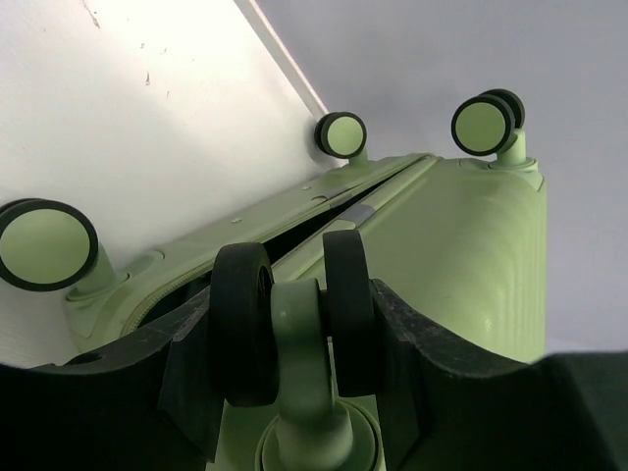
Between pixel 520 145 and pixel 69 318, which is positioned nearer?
pixel 69 318

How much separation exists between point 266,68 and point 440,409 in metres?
0.424

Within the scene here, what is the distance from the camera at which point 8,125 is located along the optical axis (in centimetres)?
24.5

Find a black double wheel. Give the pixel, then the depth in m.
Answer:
[292,319], 0.112 m

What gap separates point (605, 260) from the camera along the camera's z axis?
58.8 centimetres

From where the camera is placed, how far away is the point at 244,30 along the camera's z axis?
0.393 metres

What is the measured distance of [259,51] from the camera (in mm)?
410

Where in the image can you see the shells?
(294,231)

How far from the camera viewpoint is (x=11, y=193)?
0.812ft

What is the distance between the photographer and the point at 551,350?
87.9 centimetres

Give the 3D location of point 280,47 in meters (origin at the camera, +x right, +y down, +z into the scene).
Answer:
(-0.042, -0.221, 0.436)

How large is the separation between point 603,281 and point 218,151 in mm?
647

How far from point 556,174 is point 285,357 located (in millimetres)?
499

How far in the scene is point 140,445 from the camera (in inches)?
2.73

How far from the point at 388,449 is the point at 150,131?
30.5 cm

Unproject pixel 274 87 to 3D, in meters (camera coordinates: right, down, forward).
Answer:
(-0.048, -0.172, 0.430)

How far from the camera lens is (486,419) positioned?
52mm

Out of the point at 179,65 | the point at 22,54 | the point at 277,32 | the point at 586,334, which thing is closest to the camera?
the point at 22,54

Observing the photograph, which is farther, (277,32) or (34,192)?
(277,32)
